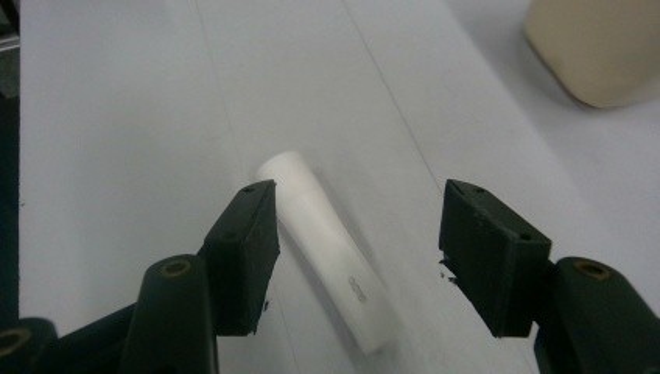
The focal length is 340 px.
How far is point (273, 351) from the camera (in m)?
0.142
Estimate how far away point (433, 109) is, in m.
0.189
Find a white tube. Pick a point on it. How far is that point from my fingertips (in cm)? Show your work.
Where the fingertips would meet: pixel (356, 206), depth ≈ 11.2 cm
White tube: pixel (327, 250), depth ≈ 13.7 cm
Forward = object depth - fingertip depth = 13.7 - 11.2 = 2.5 cm
Right of the fingertips ≈ -1.0 cm
Down from the fingertips ≈ 1.9 cm
Total distance = √(forward² + right² + down²) = √(2.5² + (-1.0)² + 1.9²) = 3.3 cm
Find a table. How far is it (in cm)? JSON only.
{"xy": [117, 141], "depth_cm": 17.7}
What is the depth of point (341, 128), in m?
0.183
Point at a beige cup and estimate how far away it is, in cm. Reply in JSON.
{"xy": [600, 47], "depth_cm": 16.3}
